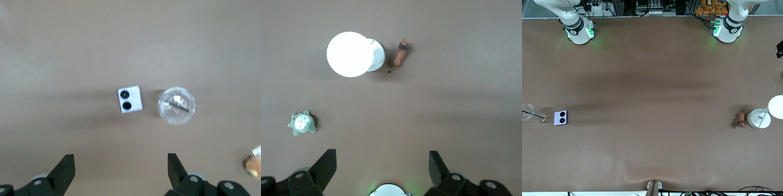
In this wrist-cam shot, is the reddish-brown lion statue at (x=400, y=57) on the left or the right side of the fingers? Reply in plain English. Right, that's it.
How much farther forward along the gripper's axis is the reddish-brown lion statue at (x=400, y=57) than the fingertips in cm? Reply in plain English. About 40 cm, forward only.
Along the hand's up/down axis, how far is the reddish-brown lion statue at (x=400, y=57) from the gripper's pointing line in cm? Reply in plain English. About 18 cm up.
